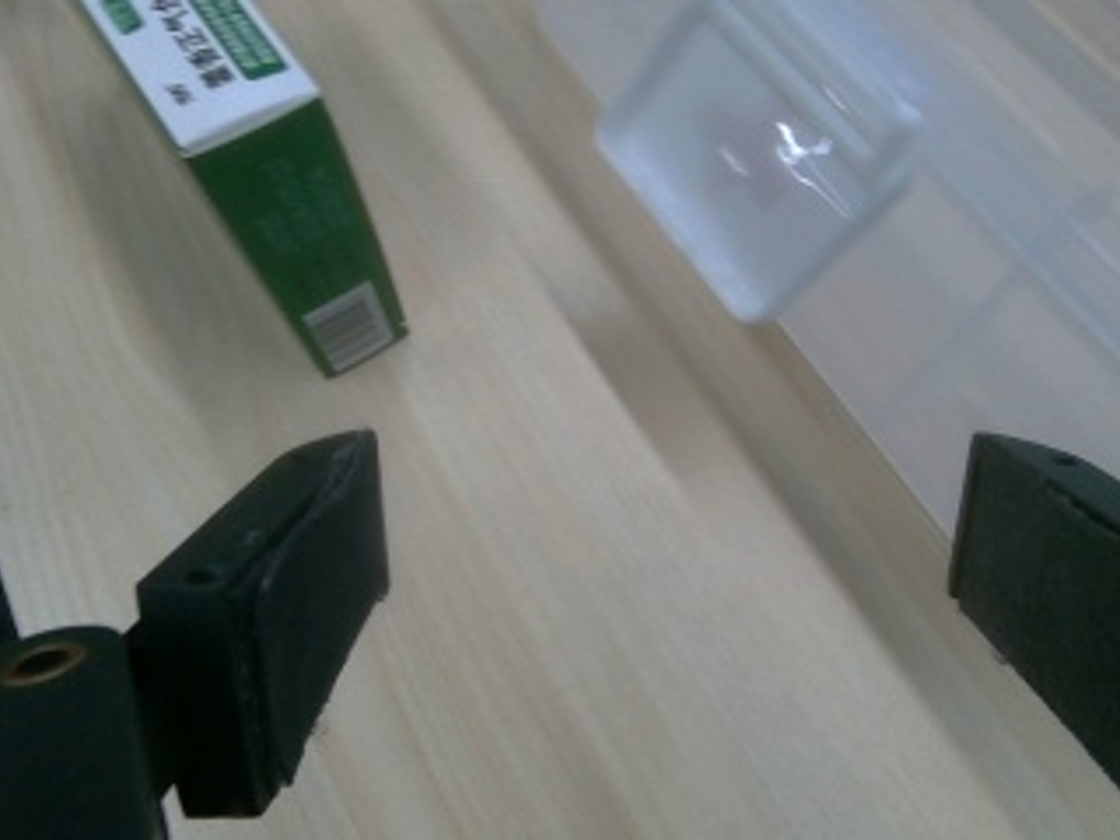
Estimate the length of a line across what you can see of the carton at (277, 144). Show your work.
Real size: about 2.7 cm
Edge pixels: (207, 193), (328, 110)
Size in pixels = sqrt((328 - 207)^2 + (193 - 110)^2) = 147 px
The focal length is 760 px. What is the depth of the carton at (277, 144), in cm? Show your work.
Distance = focal length * real size / size in pixels = 760 * 2.7 / 147 = 14.0 cm
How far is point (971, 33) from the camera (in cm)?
29.3
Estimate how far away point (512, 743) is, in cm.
18.7
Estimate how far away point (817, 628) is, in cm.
20.5
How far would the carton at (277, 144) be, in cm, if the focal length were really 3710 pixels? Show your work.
Distance = focal length * real size / size in pixels = 3710 * 2.7 / 147 = 68.1 cm
